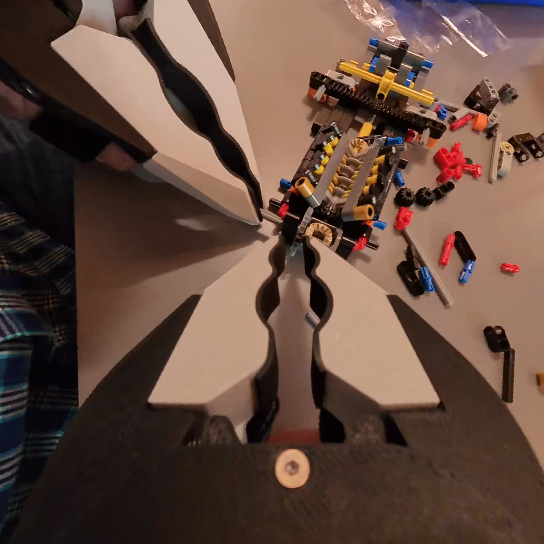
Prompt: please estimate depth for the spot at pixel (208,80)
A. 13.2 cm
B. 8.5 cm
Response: A

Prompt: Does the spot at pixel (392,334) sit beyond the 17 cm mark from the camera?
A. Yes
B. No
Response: B

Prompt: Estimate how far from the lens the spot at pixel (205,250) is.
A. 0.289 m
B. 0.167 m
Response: B

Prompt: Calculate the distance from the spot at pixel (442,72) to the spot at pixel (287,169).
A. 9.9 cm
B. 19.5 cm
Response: B

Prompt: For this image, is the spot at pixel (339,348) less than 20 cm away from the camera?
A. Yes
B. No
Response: A

